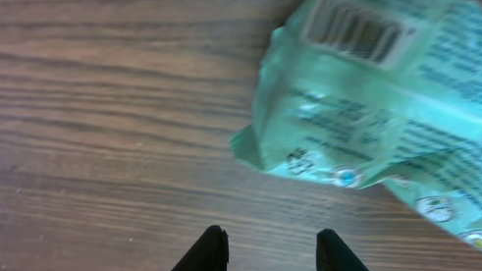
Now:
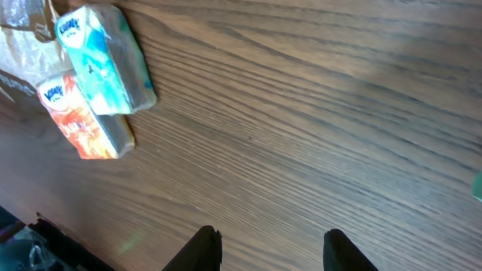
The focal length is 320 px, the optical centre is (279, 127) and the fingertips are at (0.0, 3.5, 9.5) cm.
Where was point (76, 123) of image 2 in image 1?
out of view
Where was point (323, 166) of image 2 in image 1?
[108, 175]
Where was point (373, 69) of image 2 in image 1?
[98, 47]
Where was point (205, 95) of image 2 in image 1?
out of view
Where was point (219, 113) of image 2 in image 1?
out of view
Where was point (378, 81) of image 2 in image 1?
[110, 62]
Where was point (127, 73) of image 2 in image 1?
out of view
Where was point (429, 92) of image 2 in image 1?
[166, 61]
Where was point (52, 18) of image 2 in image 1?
out of view
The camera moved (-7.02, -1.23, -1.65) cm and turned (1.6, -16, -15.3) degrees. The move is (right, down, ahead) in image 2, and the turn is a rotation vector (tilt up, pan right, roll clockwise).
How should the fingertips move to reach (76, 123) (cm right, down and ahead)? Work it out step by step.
In image 1: out of view, so can't triangulate
Depth by eye ≈ 25.5 cm
Right of the camera ≈ -16.4 cm
Down from the camera ≈ -0.3 cm
Offset = (right, down, depth) - fingertips = (-16.4, -0.3, 25.5) - (0.0, 3.5, 9.5) = (-16.4, -3.8, 16.0) cm
Between the fingers? no
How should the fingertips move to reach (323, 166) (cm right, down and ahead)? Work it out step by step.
In image 1: (108, 175)
Lens distortion: small
With the camera's turn undone = (108, 175) rotated by (-1.6, 16, 15.3) degrees = (202, 148)
Shift in x = 202 - 323 = -121 px
Pixels from centre = 202 - 279 = -77 px
Depth = (focal length · move right - pixels from centre · move ahead) / shift = (320 · (-7.02) - (-77) · (-1.65)) / (-121) = (-2246.4 - 127.05) / (-121) = -2373.45 / (-121) = 19.6 cm
Right of the camera = (x - centre x) · depth / focal length = (323 - 279) · 19.6 / 320 = 2.7 cm
Down from the camera = (y - centre y) · depth / focal length = (166 - 127) · 19.6 / 320 = 2.4 cm
Offset = (right, down, depth) - fingertips = (2.7, 2.4, 19.6) - (0.0, 3.5, 9.5) = (2.7, -1.1, 10.1) cm
Between the fingers? no
